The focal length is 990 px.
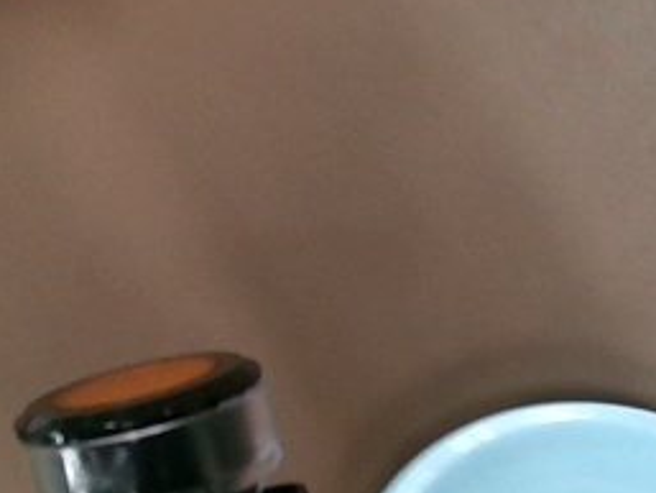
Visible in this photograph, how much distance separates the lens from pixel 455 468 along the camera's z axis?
0.386m

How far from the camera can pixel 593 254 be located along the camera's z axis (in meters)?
0.373

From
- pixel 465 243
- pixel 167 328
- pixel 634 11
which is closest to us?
pixel 634 11

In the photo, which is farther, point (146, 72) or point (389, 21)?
point (146, 72)

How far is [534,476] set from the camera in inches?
15.03

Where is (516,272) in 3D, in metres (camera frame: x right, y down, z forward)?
(0.072, 0.010, 0.381)

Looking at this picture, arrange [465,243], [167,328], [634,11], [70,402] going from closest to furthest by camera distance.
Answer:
1. [70,402]
2. [634,11]
3. [465,243]
4. [167,328]

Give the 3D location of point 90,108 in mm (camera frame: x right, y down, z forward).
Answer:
(-100, -58, 413)

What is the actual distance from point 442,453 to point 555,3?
0.568ft

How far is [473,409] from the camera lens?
1.285ft

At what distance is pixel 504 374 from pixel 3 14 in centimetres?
25.6

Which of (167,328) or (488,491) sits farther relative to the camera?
(167,328)

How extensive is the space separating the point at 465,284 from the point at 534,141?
60 mm

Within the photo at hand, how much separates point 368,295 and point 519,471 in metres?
0.089

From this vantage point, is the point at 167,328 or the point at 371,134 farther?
the point at 167,328

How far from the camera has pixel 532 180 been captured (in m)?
0.375

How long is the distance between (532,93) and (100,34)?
6.94 inches

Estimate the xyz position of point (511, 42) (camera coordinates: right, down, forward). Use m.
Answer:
(0.068, -0.075, 0.369)

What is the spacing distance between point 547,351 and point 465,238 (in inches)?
2.09

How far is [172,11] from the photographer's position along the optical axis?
0.398 meters

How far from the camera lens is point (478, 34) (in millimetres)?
372

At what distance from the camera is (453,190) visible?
38.2 cm

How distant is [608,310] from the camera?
37.5 centimetres
